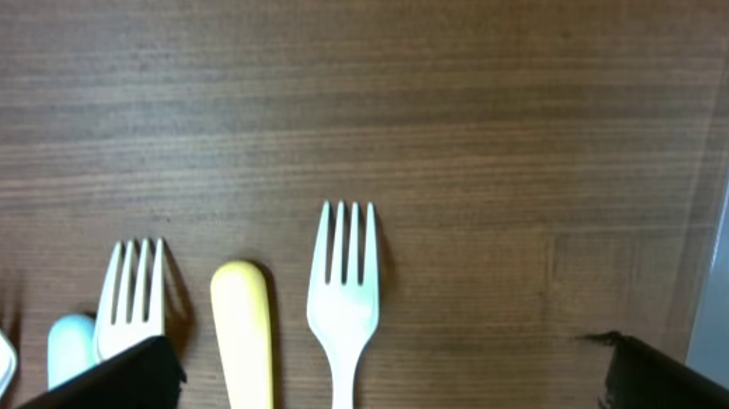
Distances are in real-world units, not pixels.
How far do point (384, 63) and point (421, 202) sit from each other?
58 millimetres

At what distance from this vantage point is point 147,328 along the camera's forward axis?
0.593 ft

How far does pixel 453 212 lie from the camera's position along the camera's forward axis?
7.24 inches

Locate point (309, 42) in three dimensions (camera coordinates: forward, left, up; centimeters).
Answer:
(18.3, 2.2, 6.5)

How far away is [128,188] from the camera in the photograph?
19.1 cm

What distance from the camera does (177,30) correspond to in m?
0.185

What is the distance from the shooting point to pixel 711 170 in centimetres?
17.6

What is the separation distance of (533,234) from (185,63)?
0.514 feet

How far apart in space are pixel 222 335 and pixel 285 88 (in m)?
0.102

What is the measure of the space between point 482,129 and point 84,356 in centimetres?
18.3

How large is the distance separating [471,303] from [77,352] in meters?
0.159

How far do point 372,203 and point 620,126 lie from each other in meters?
0.106

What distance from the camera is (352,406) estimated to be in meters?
0.191

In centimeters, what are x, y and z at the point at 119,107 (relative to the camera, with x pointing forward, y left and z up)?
(18.9, 9.8, 3.9)

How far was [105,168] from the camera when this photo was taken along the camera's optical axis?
19.1 centimetres

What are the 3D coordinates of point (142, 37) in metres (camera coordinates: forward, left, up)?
(0.186, 0.089, 0.067)

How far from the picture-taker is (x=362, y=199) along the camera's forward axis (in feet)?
0.610

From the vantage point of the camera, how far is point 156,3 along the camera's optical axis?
0.608 ft
